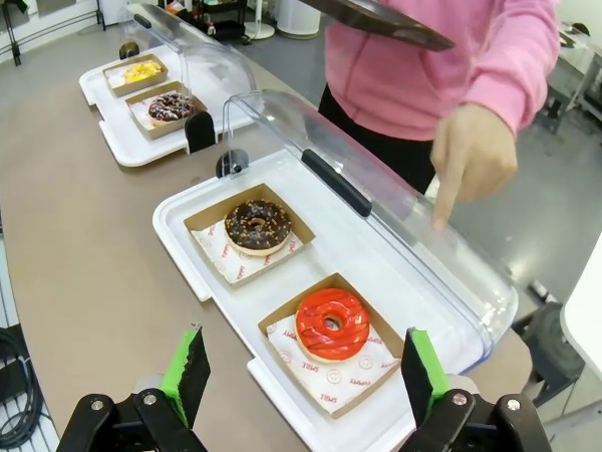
Q: If I'm looking through this camera, how far away is the point at (44, 419)?
(A) 243 mm
(B) 432 mm
A: B
Q: depth of the point at (515, 364)
(A) 444 mm
(B) 157 mm
(C) 264 mm
A: A
Q: Estimate how far from the lens the chocolate donut at (258, 224) is.
(A) 354 mm
(B) 244 mm
(C) 512 mm
A: C
Q: Check which of the white tray at (225, 308) and the point at (242, 149) is farther from the camera.
(A) the point at (242, 149)
(B) the white tray at (225, 308)
A: A
Q: Along the viewing direction, how far away is the red donut at (331, 322)?
(A) 766 mm
(B) 448 mm
A: B
